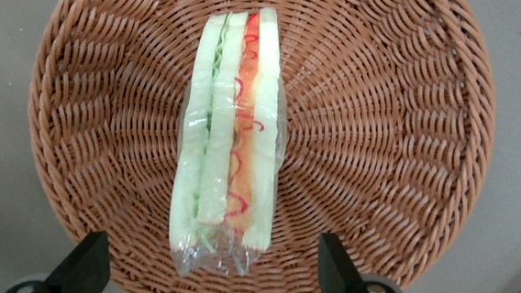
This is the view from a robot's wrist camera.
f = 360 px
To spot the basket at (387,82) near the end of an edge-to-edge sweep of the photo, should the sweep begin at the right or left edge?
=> left
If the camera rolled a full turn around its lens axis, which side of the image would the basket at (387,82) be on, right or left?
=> right
